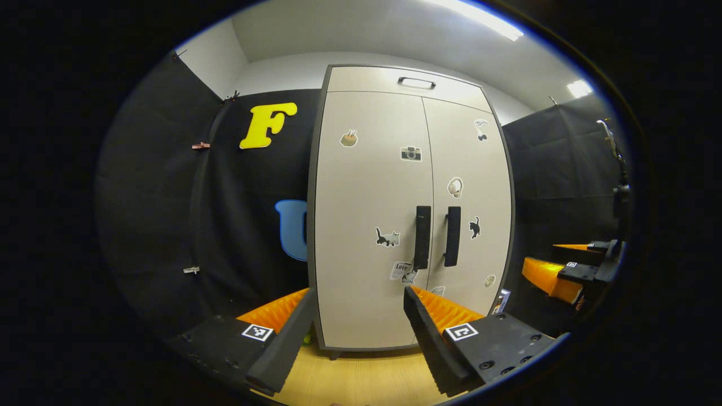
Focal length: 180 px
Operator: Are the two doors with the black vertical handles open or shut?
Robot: Both doors are shut.
Operator: Tell me the distance from the viewpoint to the point at (328, 231). Measure in centimeters.
Robot: 37.1 cm
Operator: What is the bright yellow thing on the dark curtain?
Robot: It is a large letter F.
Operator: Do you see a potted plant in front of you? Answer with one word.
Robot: No
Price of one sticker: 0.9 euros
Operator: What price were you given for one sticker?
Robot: 0.9 euros
